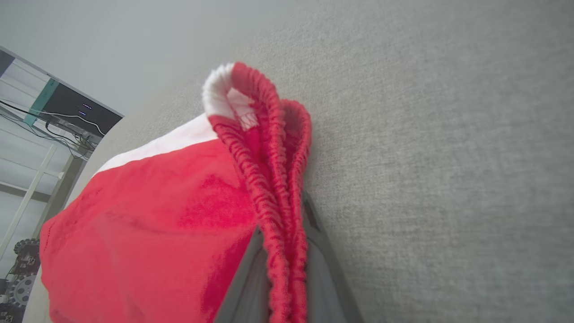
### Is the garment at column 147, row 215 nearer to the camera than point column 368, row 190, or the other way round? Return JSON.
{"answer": "point column 368, row 190"}

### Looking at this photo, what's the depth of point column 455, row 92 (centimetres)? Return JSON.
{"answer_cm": 8.8}

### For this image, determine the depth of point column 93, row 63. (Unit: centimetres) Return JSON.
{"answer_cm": 67.0}

